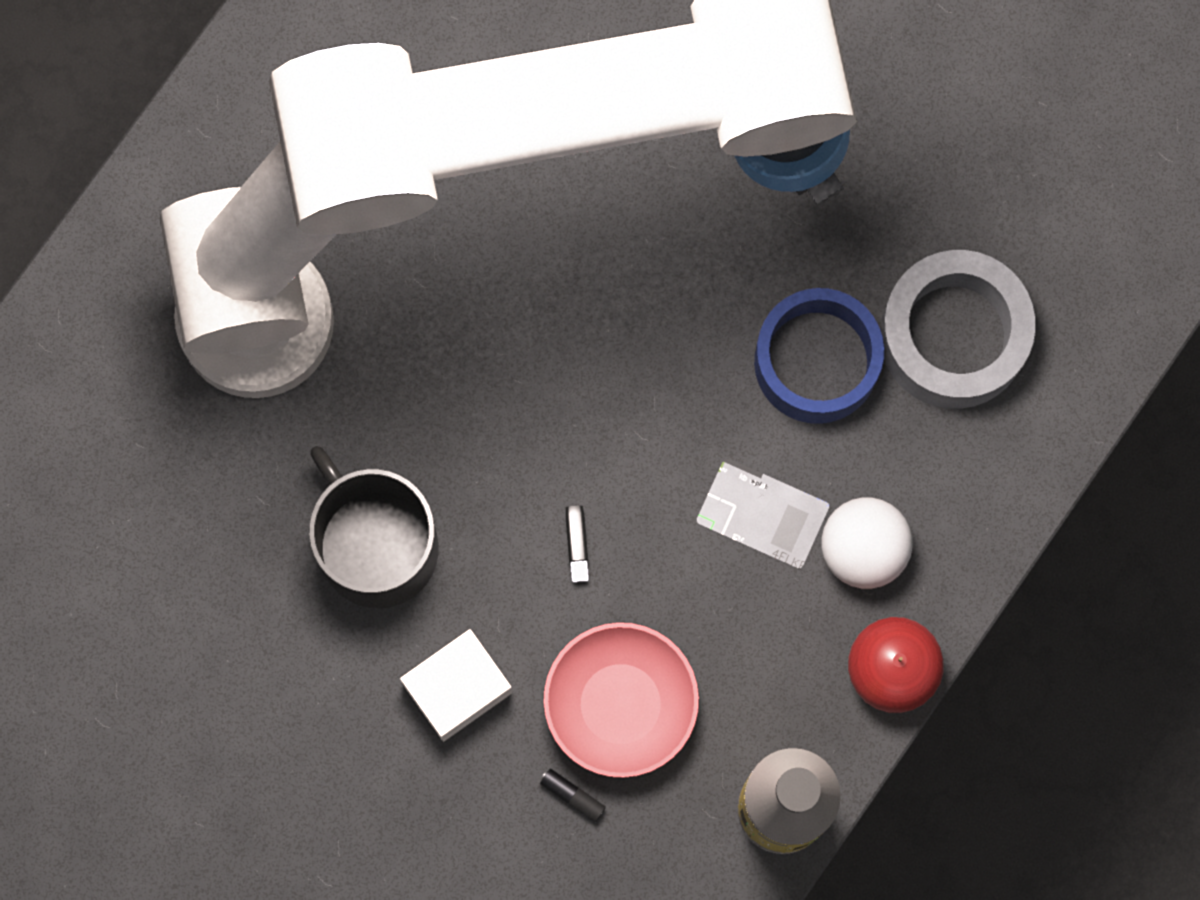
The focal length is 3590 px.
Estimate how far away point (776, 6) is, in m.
2.26
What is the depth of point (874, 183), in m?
2.72
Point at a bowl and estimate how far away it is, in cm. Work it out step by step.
Pixel: (621, 699)
Opposite edges: (544, 700), (697, 700)
Size in pixels = 697 - 544 = 153 px
Actual size ~ 11.2 cm
Distance from the camera = focal length * actual size / size in pixels = 3590 * 11.2 / 153 = 262.8 cm
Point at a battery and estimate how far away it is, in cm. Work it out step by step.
Pixel: (572, 795)
Opposite edges: (543, 774), (600, 814)
Size in pixels = sqrt((600 - 543)**2 + (814 - 774)**2) = 70 px
Actual size ~ 5.1 cm
Distance from the camera = focal length * actual size / size in pixels = 3590 * 5.1 / 70 = 261.6 cm
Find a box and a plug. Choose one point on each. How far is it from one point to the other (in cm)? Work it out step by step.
Box: pixel (456, 685), depth ~ 260.7 cm
Plug: pixel (577, 543), depth ~ 265.5 cm
Gap in the image plane ~ 13.4 cm
Depth gap = 265.5 - 260.7 = 4.8 cm
Total distance = sqrt(gap in the image plane**2 + depth gap**2) = sqrt(13.4**2 + 4.8**2) = 14.2 cm
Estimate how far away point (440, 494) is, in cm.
267.5
